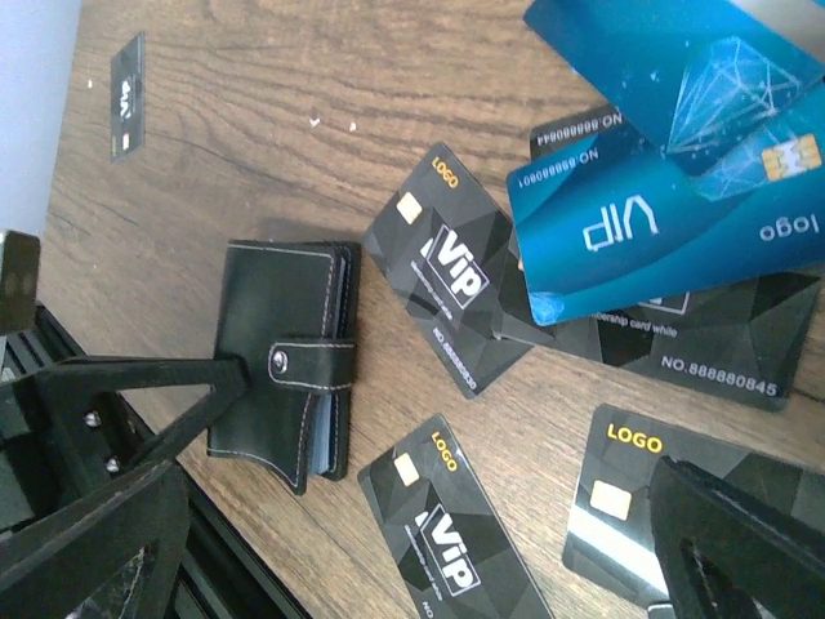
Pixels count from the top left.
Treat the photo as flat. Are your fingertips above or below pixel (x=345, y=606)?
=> Above.
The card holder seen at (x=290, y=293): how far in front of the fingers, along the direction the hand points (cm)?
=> 13.0 centimeters.
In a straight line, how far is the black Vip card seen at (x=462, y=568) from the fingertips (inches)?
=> 4.2 inches.
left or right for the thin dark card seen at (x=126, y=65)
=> Left.
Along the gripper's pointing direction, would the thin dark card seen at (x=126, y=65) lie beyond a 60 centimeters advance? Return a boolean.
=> False
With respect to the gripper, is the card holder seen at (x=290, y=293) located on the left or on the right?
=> Left.
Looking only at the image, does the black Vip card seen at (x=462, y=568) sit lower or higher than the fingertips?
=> Lower.
